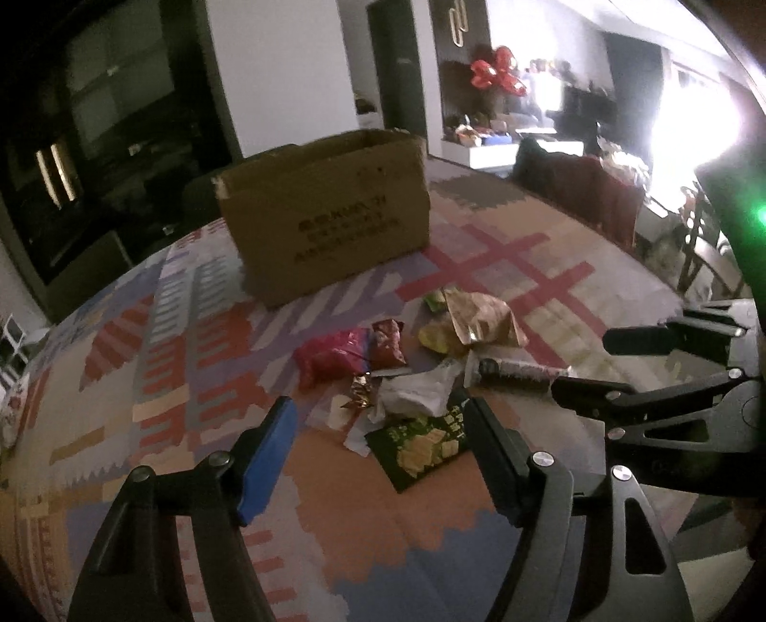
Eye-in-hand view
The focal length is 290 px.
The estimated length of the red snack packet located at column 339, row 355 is 0.065 metres.
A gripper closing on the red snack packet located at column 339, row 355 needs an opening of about 0.041 metres.
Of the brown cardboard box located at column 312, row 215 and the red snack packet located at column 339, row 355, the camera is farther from the brown cardboard box.
